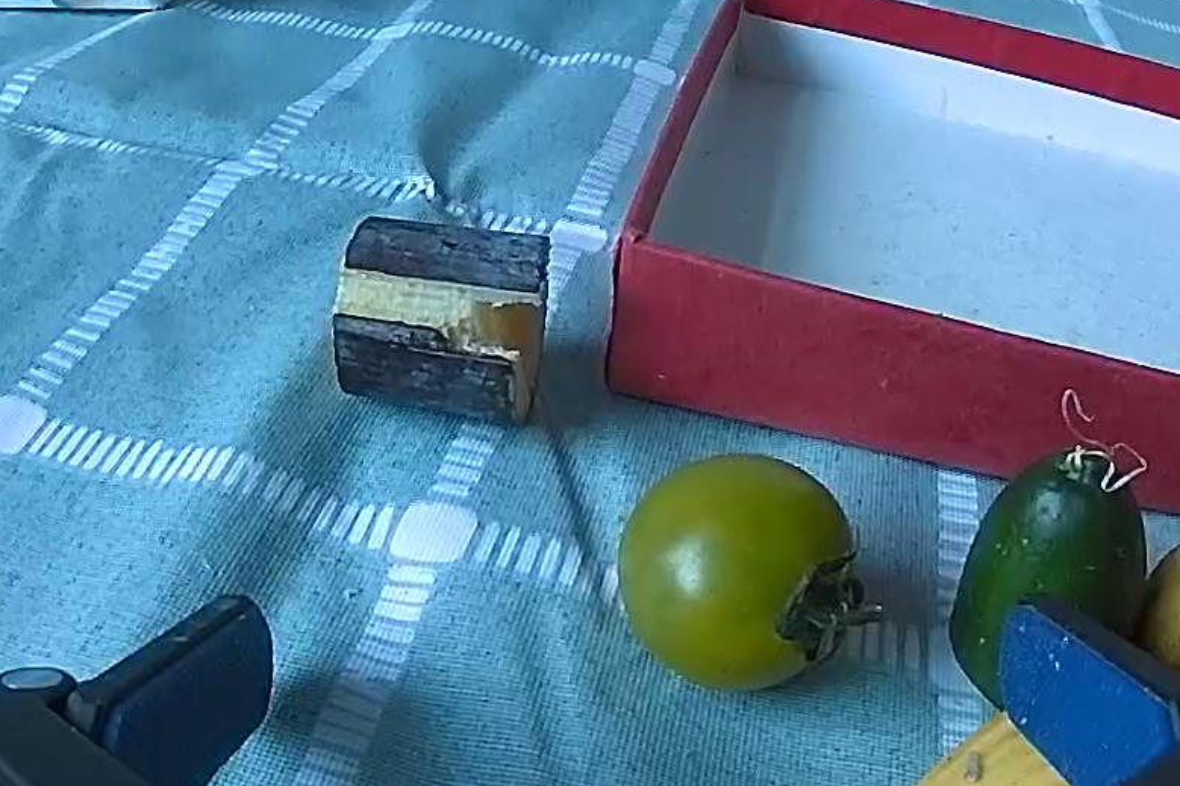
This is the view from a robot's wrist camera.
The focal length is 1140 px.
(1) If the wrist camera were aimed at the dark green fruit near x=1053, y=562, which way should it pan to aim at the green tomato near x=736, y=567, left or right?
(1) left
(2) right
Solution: 1
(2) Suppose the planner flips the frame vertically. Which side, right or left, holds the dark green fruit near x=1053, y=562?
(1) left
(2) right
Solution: 2
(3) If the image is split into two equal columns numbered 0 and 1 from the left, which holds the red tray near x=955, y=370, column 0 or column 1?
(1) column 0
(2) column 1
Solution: 2
